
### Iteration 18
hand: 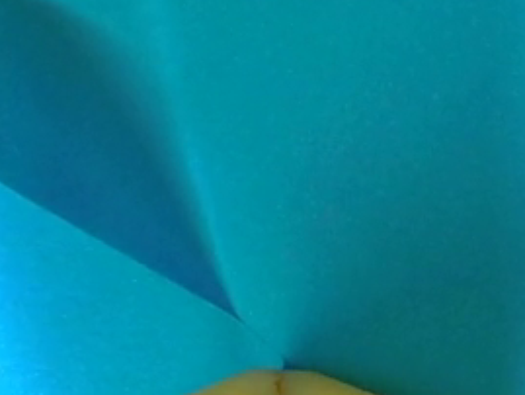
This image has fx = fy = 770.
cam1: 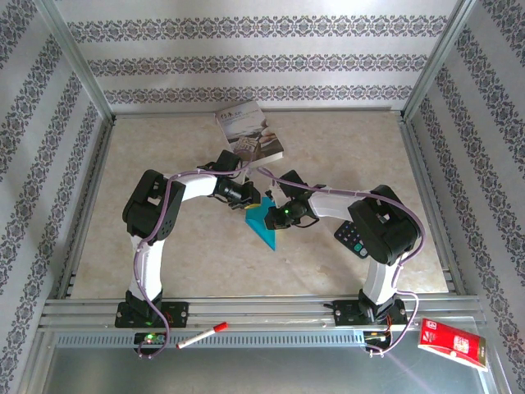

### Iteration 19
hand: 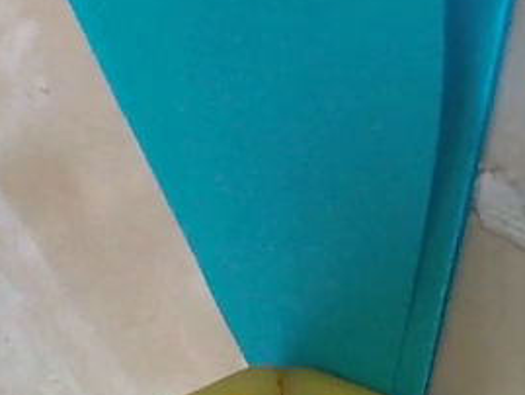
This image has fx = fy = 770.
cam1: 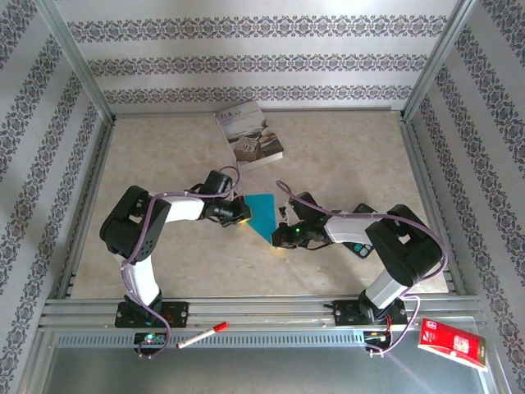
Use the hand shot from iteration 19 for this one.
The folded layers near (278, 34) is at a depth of 7.9 centimetres.
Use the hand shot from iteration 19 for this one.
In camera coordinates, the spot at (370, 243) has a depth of 8.0 centimetres.
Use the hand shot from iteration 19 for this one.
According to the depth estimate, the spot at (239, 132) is 8.8 centimetres from the camera.
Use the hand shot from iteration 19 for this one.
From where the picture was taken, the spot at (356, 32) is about 7.3 centimetres away.
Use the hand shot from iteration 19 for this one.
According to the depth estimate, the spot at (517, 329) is 7.2 centimetres from the camera.
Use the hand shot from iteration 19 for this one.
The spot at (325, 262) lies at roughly 8.5 centimetres from the camera.
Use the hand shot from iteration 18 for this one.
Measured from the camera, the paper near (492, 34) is 7.2 centimetres away.
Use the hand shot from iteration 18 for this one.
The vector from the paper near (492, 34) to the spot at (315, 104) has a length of 2.1 centimetres.
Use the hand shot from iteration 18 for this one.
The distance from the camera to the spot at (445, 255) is 8.1 centimetres.
